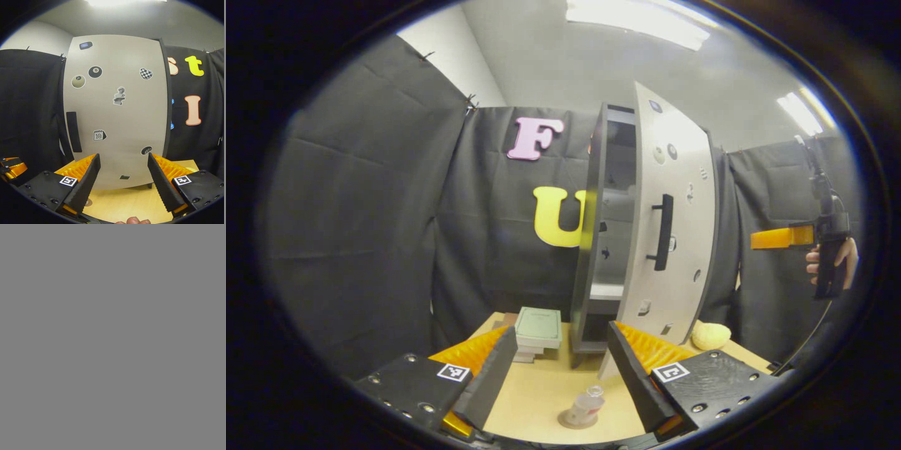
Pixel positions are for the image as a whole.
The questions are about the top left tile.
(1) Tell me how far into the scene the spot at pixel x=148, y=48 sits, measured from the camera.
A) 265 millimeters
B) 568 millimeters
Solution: A
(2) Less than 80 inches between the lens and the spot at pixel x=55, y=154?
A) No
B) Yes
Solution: B
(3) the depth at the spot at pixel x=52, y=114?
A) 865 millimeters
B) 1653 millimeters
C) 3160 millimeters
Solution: A
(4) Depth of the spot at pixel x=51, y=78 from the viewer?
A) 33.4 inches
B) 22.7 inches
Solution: A
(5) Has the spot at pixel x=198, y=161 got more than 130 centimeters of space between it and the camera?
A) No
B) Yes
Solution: A
